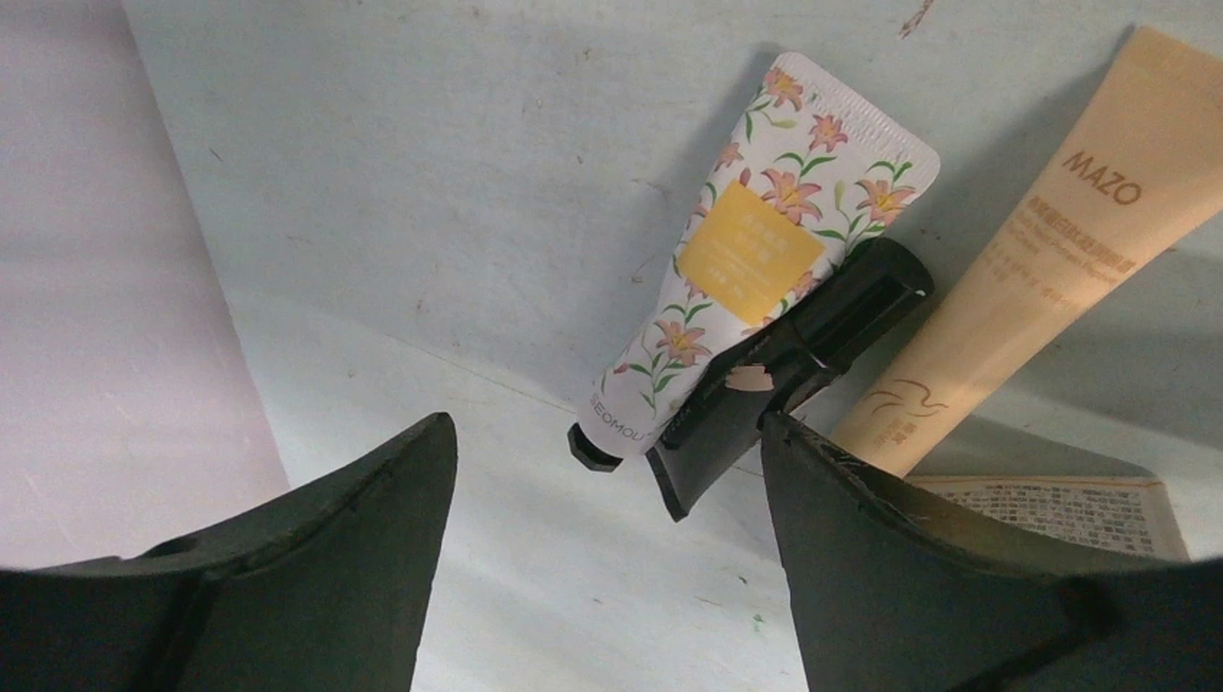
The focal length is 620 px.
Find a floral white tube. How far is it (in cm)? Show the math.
Location: (757, 238)
Edges: (618, 456), (867, 102)
Size in pixels = sqrt((867 - 618)^2 + (456 - 102)^2) = 433 px
Actual size: about 9.9 cm
Distance = focal length * actual size / size in pixels = 620 * 9.9 / 433 = 14.2 cm
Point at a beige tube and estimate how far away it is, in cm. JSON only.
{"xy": [1060, 245], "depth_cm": 10.3}
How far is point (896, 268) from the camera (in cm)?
12.2
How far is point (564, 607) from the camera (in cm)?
27.0
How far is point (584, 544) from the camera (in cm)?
23.9
